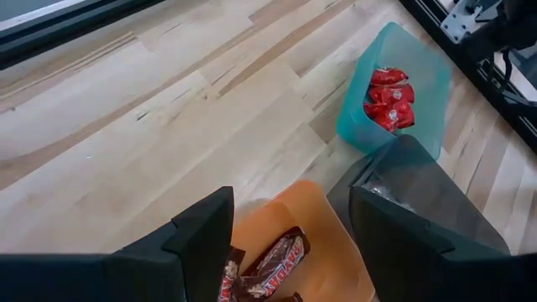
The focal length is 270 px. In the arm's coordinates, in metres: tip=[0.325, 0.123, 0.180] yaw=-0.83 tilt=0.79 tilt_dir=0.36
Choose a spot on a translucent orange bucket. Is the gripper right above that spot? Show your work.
Translucent orange bucket: at (289, 205)
Spot straight below the gripper: (215, 236)
Error right in the picture ≈ 0.081 m
Error up in the picture ≈ 0.035 m
Picture right, in the arm's axes = (cos(yaw), sin(yaw)) = (cos(-0.83), sin(-0.83)) = (0.675, -0.738)
Picture up, in the arm's axes = (-sin(yaw), cos(yaw)) = (0.738, 0.675)
Move = error right * picture right + error up * picture up = 0.081 * (0.675, -0.738) + 0.035 * (0.738, 0.675) = (0.081, -0.036) m
Goal = tip + move = (0.325, 0.123) + (0.081, -0.036) = (0.406, 0.087) m
Length of the move = sqrt(0.081^2 + (-0.036)^2) = 0.089 m
Lined up (within 0.02 m)? 0.089 >= 0.02, so no
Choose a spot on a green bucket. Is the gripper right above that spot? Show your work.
Green bucket: at (430, 88)
Spot straight below the gripper: (215, 236)
Error right in the picture ≈ 0.313 m
Error up in the picture ≈ 0.228 m
Picture right, in the arm's axes = (cos(yaw), sin(yaw)) = (cos(-0.83), sin(-0.83)) = (0.675, -0.738)
Picture up, in the arm's axes = (-sin(yaw), cos(yaw)) = (0.738, 0.675)
Move = error right * picture right + error up * picture up = 0.313 * (0.675, -0.738) + 0.228 * (0.738, 0.675) = (0.380, -0.077) m
Goal = tip + move = (0.325, 0.123) + (0.380, -0.077) = (0.705, 0.046) m
Length of the move = sqrt(0.380^2 + (-0.077)^2) = 0.388 m
Lined up (within 0.02 m)? 0.388 >= 0.02, so no
